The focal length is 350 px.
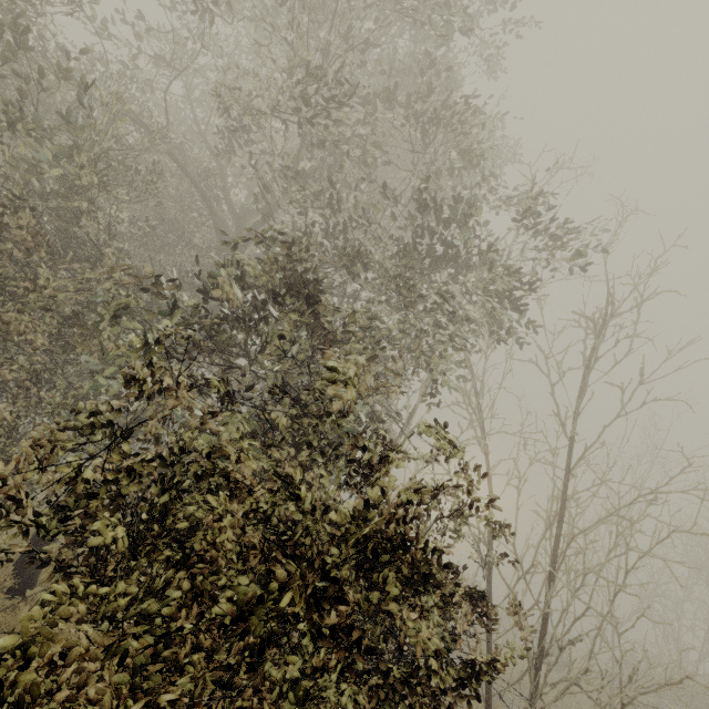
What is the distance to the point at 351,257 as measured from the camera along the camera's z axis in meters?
5.77

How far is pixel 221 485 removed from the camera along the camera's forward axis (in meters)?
2.52

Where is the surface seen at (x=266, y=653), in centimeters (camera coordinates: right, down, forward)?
(-55, 188, 223)

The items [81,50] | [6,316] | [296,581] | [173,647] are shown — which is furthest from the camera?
[81,50]

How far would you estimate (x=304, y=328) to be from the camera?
4680 millimetres

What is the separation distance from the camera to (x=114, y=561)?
8.62 ft

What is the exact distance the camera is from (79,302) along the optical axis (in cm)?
659

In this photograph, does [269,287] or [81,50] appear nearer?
[269,287]

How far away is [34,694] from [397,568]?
1.92 metres

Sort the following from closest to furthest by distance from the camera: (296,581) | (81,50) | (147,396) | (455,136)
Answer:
(296,581)
(147,396)
(81,50)
(455,136)

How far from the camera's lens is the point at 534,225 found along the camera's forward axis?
20.0 feet

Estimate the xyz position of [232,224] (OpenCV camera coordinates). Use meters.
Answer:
(-4.17, -4.44, 12.09)

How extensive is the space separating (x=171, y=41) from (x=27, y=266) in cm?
941

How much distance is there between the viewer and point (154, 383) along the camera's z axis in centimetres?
253

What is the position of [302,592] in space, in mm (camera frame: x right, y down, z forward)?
(-231, 1066, 1590)

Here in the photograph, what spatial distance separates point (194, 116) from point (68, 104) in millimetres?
3015

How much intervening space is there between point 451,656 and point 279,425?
1937 centimetres

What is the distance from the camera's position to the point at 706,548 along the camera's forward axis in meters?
16.8

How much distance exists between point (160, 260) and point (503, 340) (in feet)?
25.7

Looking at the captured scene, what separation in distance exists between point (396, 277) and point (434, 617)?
4100mm

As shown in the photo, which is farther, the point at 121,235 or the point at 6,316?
the point at 121,235

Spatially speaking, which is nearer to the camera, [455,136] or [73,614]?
[73,614]

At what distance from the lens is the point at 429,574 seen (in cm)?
226
